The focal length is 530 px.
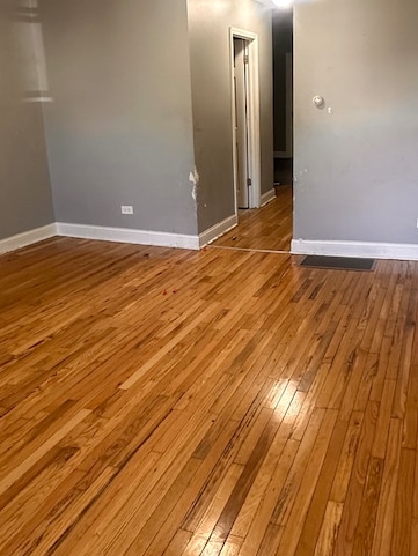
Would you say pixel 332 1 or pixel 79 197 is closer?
pixel 332 1

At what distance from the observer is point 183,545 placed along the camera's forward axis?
190 cm

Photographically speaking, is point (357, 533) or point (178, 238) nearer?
point (357, 533)

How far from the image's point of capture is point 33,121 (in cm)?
547

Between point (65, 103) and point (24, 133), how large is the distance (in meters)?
0.49

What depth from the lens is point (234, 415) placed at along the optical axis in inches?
101

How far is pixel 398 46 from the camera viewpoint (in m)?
4.10

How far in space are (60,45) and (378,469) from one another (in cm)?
483

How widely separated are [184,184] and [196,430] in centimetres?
306

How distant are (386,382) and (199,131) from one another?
3184 millimetres

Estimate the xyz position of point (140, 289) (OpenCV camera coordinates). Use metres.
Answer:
(-0.52, 0.08, 4.25)

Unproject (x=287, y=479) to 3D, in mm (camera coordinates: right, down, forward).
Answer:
(316, 784, 2152)

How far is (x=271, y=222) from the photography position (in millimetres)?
6183

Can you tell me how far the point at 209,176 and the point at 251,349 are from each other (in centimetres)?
259

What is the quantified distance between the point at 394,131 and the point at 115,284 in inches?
104

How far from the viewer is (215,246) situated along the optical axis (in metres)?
5.32

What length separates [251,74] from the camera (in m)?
6.33

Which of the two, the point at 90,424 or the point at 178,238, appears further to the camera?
the point at 178,238

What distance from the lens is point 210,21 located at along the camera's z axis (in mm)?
5017

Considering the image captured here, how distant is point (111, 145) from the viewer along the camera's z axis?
5.35 metres

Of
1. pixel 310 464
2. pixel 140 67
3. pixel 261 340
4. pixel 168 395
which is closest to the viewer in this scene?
pixel 310 464

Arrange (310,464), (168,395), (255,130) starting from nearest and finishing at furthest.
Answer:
(310,464)
(168,395)
(255,130)

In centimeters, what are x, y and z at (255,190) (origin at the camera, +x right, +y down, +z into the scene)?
(61, -116, 689)
